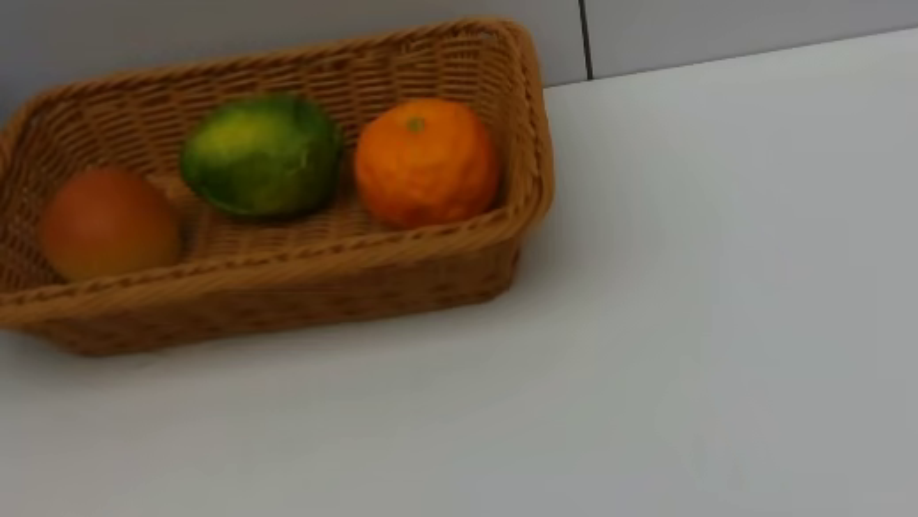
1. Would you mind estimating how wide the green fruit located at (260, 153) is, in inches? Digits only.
3.3
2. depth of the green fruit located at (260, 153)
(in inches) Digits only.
22.2
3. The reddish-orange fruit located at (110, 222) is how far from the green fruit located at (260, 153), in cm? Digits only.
8.2
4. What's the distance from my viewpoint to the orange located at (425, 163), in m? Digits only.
0.560
